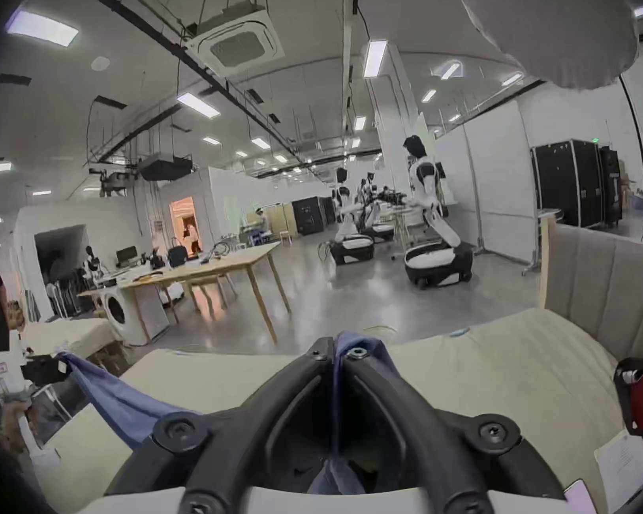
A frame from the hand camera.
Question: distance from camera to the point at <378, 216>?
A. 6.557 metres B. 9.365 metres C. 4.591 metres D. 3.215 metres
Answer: C. 4.591 metres

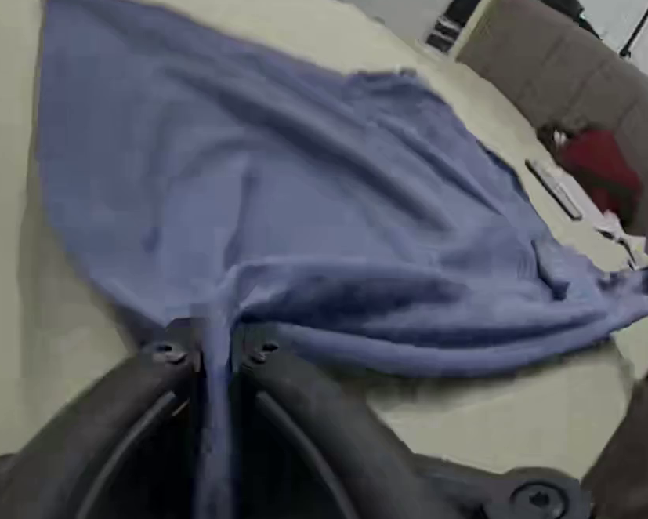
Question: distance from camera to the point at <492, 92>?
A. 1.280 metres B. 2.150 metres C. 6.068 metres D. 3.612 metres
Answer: A. 1.280 metres

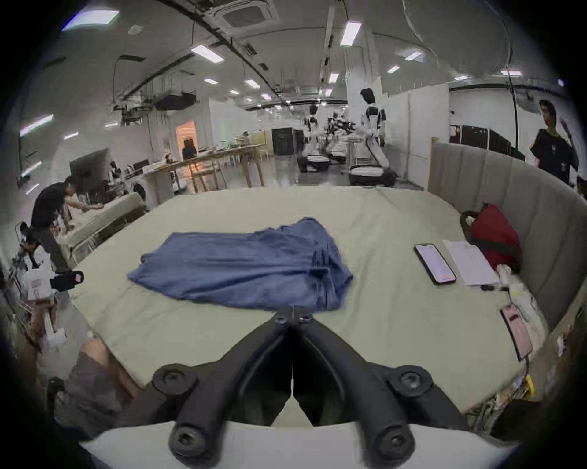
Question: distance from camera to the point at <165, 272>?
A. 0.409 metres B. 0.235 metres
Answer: A. 0.409 metres

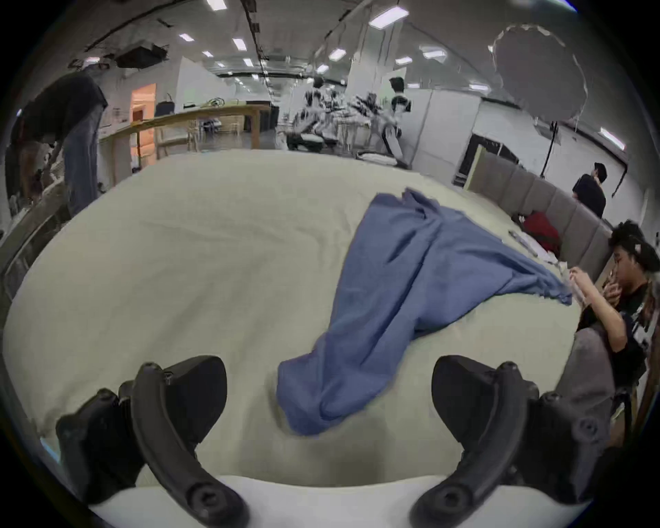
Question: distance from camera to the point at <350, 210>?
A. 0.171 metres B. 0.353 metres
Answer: B. 0.353 metres

